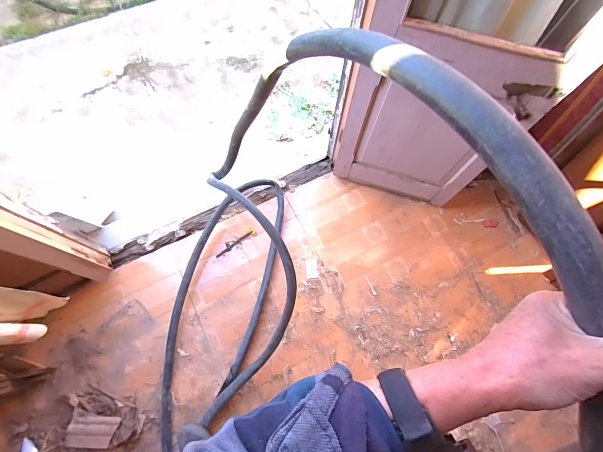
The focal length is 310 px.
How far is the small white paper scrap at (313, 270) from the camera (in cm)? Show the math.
Edge pixels: (311, 258), (313, 279)
True size ≈ 9.6 cm
Size in pixels = √((313 - 311)² + (279 - 258)²) = 21 px
Depth = focal length × true size / size in pixels = 310 × 9.6 / 21 = 141.7 cm
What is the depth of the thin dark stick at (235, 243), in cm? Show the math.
Edge pixels: (216, 257), (252, 230)
True size ≈ 21.2 cm
Size in pixels = √((252 - 216)² + (257 - 230)²) = 45 px
Depth = focal length × true size / size in pixels = 310 × 21.2 / 45 = 146.0 cm
